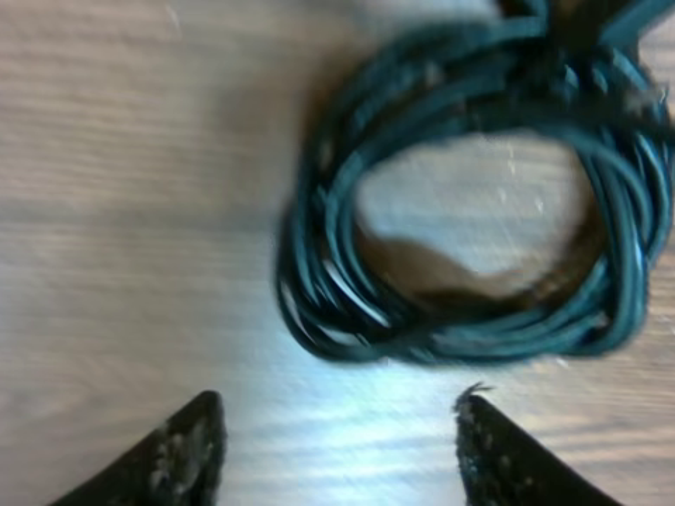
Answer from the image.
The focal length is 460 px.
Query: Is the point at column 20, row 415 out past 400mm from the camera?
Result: Nope
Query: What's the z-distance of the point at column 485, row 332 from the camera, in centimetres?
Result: 16.8
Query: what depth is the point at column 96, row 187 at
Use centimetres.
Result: 15.9
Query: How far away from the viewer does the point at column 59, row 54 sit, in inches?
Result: 5.5
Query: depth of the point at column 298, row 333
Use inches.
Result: 7.0
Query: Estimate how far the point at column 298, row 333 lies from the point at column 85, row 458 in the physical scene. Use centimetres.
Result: 13.7
